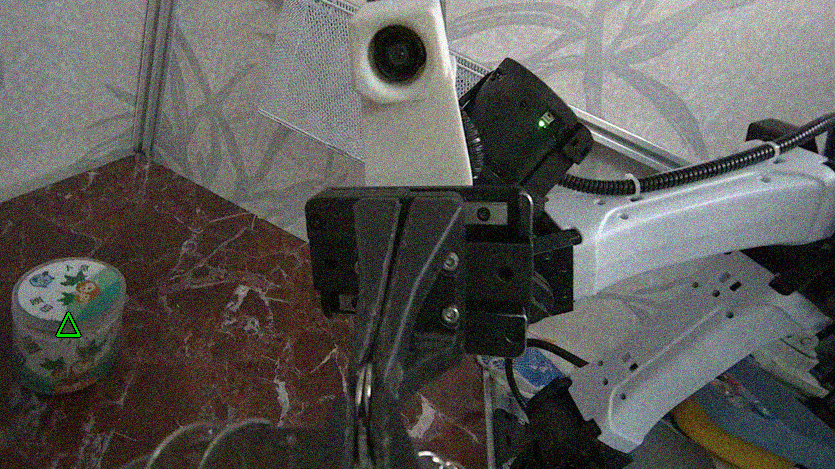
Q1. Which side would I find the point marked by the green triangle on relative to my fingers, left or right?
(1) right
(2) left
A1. (2) left

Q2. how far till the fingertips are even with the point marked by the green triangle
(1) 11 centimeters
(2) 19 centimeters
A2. (2) 19 centimeters

